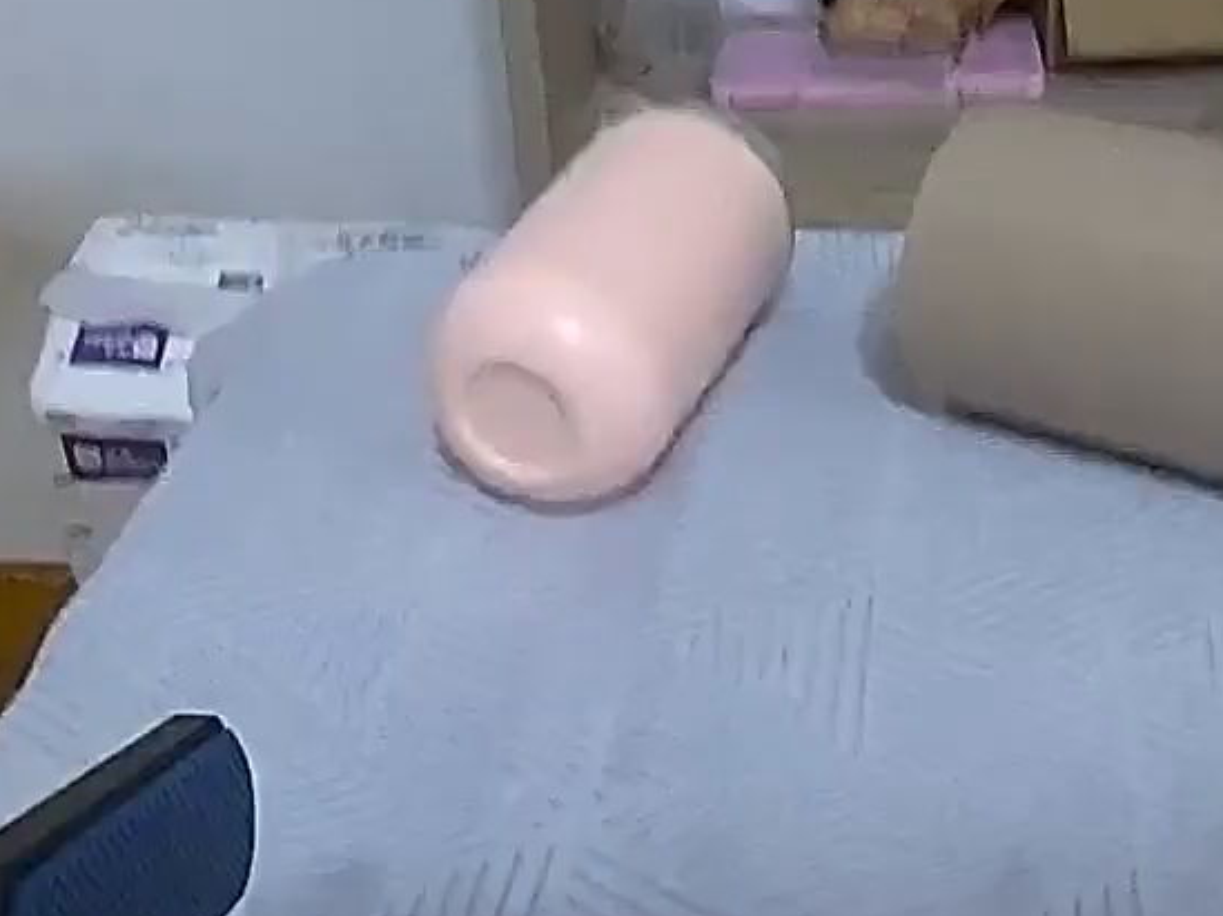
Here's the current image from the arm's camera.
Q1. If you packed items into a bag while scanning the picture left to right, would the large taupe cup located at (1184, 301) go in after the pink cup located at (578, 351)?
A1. yes

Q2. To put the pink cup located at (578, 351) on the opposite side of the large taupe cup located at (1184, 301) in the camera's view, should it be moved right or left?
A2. right

